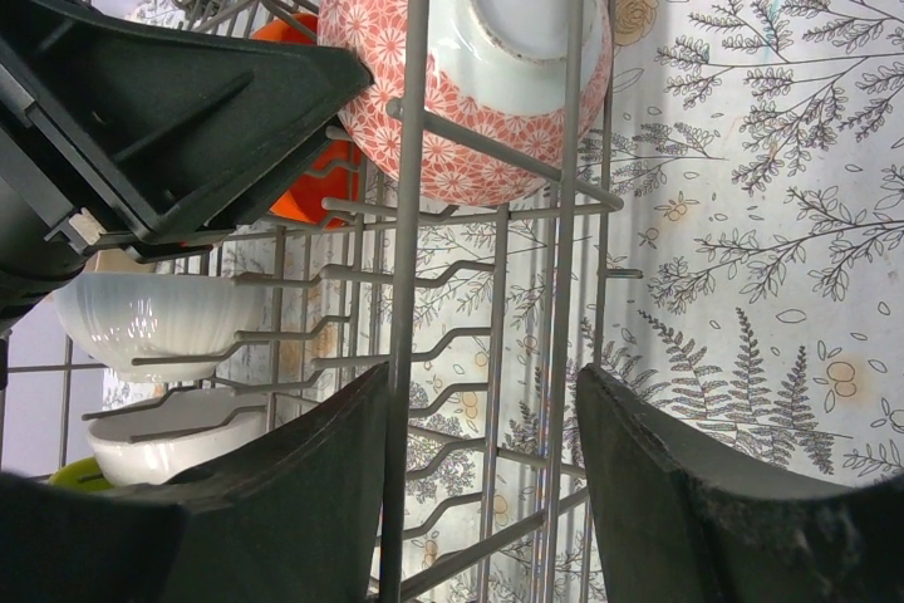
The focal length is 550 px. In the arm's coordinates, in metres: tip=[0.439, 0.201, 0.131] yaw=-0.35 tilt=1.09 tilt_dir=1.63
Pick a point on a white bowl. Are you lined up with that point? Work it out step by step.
White bowl: pixel (129, 314)
Spot straight below the gripper: (652, 363)
Error right in the picture ≈ -0.233 m
Error up in the picture ≈ 0.026 m
Picture right, in the arm's axes = (cos(yaw), sin(yaw)) = (cos(-0.35), sin(-0.35)) = (0.939, -0.343)
Picture up, in the arm's axes = (-sin(yaw), cos(yaw)) = (0.343, 0.939)
Move = error right × picture right + error up × picture up = -0.233 × (0.939, -0.343) + 0.026 × (0.343, 0.939) = (-0.210, 0.104) m
New position = tip + move = (0.439, 0.201) + (-0.210, 0.104) = (0.229, 0.305) m
Length of the move = √((-0.210)² + 0.104²) = 0.234 m
Lined up (within 0.02 m)? 0.234 ≥ 0.02, so no
